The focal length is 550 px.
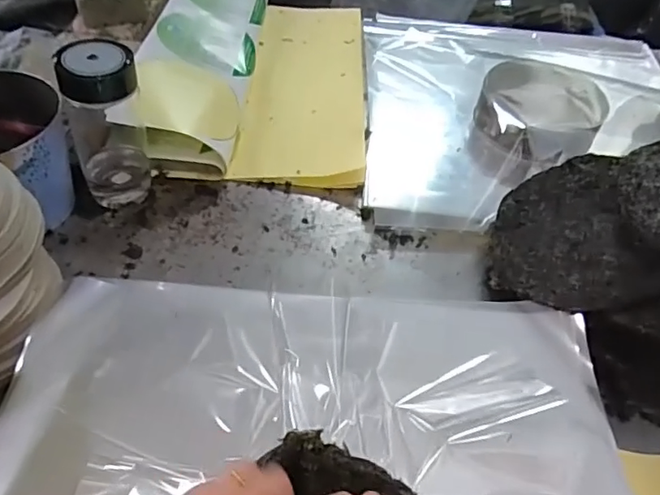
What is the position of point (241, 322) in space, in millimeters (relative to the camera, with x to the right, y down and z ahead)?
(-81, 69, 506)

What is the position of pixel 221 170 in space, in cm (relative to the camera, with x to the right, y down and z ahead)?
(-14.0, -9.9, 69.8)

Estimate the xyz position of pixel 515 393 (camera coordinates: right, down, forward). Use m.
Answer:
(0.155, 0.122, 0.467)

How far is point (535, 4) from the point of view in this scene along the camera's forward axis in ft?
4.726

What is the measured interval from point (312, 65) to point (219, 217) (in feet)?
1.190

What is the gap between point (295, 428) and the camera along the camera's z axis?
1.330 ft

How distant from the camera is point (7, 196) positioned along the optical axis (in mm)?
449

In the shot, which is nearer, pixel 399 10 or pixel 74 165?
pixel 74 165

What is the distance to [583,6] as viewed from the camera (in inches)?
57.06

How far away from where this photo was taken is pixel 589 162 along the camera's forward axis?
62.7 centimetres

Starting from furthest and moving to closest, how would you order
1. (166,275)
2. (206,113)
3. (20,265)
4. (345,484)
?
(206,113) → (166,275) → (20,265) → (345,484)

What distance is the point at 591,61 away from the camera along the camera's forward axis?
0.916 metres

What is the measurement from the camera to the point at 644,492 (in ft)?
1.528

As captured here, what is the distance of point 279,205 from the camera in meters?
0.684

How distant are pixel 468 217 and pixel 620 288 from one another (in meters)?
0.178

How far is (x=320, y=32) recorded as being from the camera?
3.155ft

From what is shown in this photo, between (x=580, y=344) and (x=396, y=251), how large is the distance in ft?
0.722

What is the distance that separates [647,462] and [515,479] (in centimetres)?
15.6

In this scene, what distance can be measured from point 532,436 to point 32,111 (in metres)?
0.660

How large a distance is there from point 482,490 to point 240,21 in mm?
780

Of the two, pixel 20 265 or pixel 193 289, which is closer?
pixel 20 265

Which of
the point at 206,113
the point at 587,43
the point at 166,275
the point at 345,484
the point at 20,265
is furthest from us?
the point at 587,43

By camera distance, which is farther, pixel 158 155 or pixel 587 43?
pixel 587 43
